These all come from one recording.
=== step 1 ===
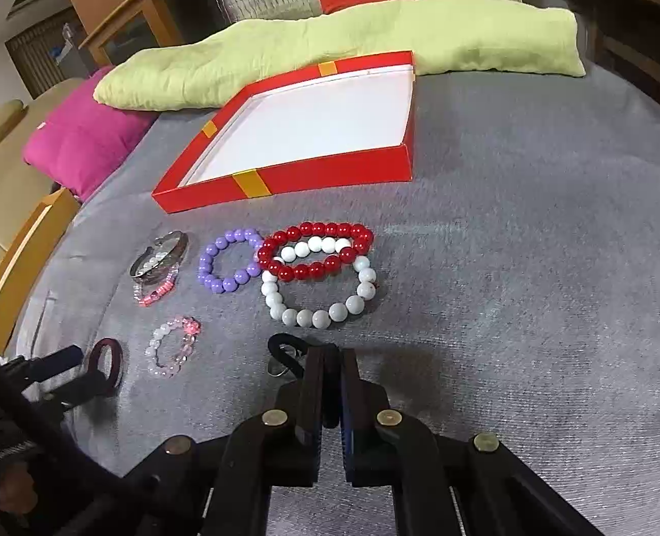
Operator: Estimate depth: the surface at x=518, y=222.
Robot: around 16.7cm
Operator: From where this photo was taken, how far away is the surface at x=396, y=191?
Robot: around 21.1cm
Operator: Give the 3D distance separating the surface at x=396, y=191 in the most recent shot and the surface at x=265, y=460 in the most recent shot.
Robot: around 19.0cm
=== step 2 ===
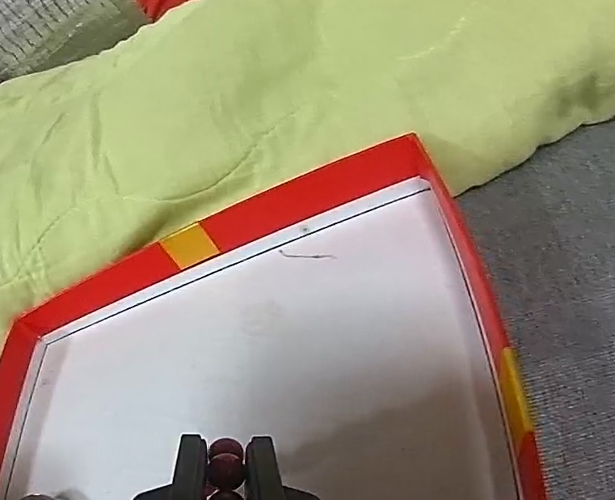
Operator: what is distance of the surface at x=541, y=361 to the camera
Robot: around 15.2cm
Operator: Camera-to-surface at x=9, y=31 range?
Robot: around 71.3cm
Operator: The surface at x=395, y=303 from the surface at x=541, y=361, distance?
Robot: around 5.9cm
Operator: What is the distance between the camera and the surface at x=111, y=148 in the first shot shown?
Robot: around 50.0cm
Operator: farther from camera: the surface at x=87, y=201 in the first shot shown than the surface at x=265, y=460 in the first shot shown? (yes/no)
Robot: yes
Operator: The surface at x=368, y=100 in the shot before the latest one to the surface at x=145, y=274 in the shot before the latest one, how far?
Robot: around 29.0cm
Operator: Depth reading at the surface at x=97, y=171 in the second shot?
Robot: around 25.6cm
